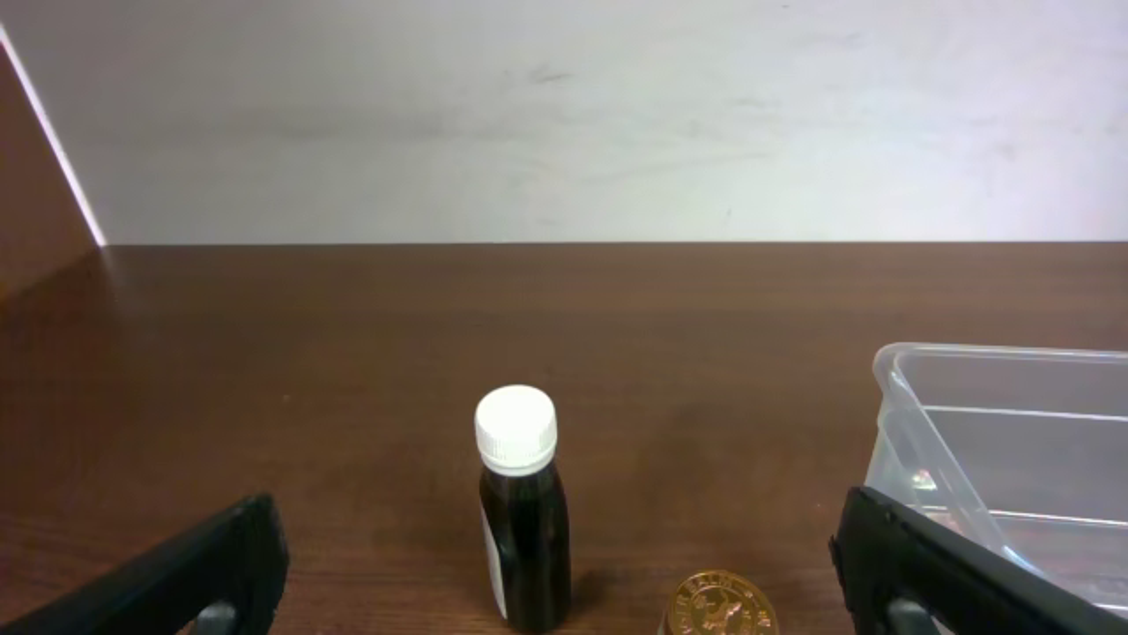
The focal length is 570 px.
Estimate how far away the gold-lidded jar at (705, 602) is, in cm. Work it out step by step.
Physical size ≈ 3.6 cm
Endpoints: (668, 602), (769, 602)
Apparent size = 769 - 668 = 101 px
Depth = focal length * physical size / apparent size = 570 * 3.6 / 101 = 20.3 cm
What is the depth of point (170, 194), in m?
0.612
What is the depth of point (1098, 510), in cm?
29.1
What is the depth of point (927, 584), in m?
0.072
